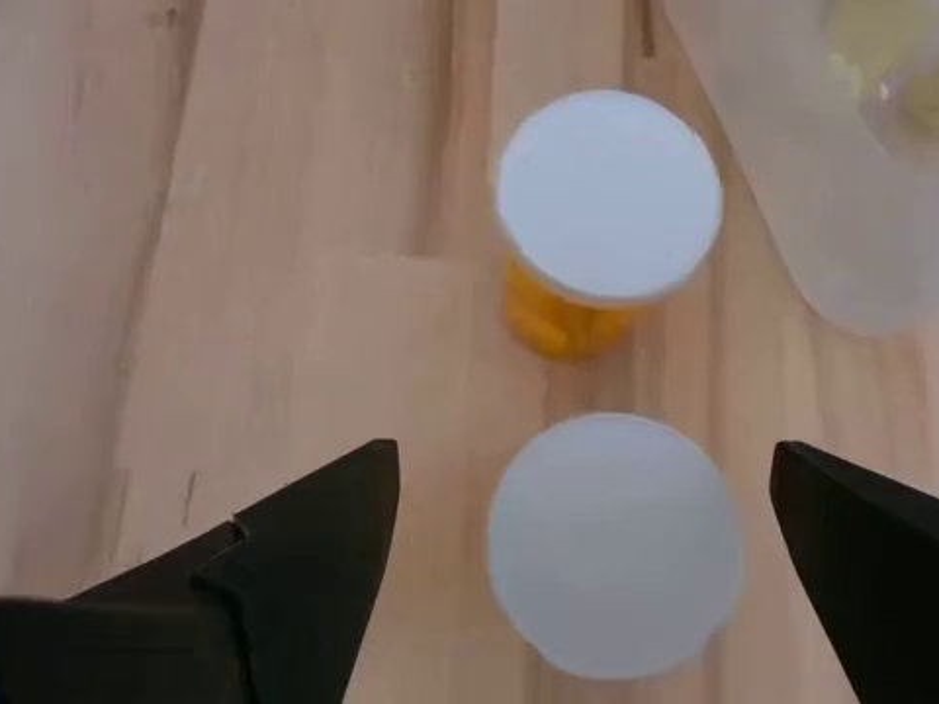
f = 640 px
The estimated depth of the white cap at 613,538 from the camera is 11 cm.
For the jaws to point directly at the white cap at 613,538, the camera frame direction is down.
